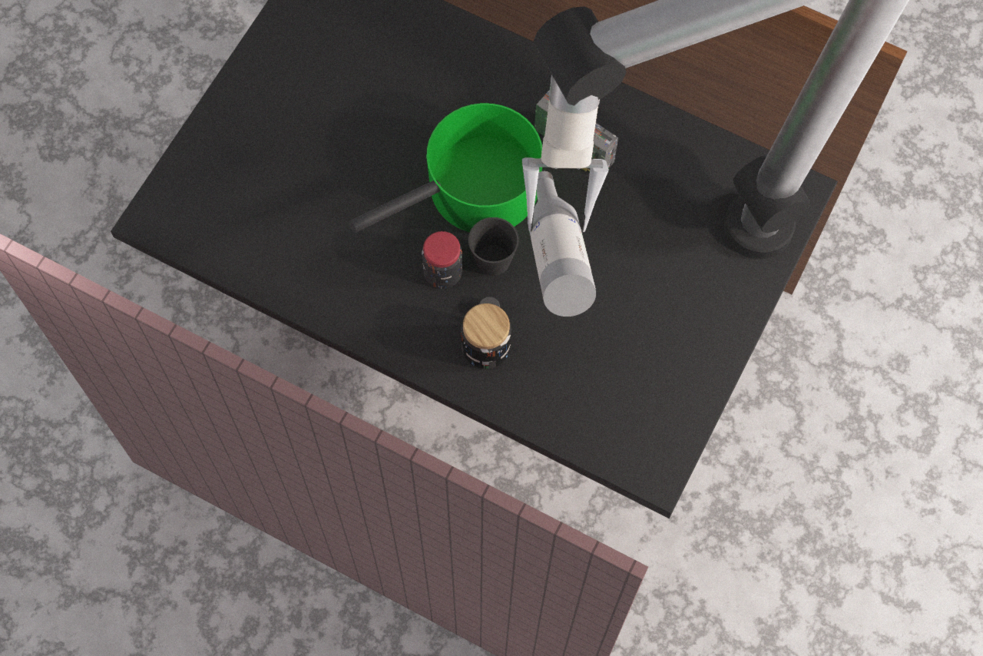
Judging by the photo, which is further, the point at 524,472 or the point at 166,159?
the point at 524,472

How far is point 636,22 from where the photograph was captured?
7.064 feet

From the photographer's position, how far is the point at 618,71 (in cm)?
218.9

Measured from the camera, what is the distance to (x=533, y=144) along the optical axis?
2.795m

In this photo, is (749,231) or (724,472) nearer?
(749,231)

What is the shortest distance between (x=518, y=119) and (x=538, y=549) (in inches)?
31.79

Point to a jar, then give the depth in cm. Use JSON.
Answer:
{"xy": [486, 336], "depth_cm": 262.4}

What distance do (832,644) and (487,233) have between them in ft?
4.086

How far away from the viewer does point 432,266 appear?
268.9 cm

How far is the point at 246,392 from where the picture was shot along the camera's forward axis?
2408mm

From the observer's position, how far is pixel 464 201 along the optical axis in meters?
2.825

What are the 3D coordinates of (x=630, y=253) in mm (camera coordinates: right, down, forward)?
(244, -131, 2795)

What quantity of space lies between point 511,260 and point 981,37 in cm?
175.0

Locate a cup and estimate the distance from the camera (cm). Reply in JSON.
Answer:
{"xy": [493, 245], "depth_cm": 279.4}

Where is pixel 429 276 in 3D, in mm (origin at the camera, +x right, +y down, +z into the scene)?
(-106, -87, 2734)

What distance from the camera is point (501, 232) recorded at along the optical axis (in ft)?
9.041

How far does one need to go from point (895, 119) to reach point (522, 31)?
1.082 m

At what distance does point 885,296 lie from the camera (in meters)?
3.643

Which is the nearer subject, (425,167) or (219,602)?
(425,167)
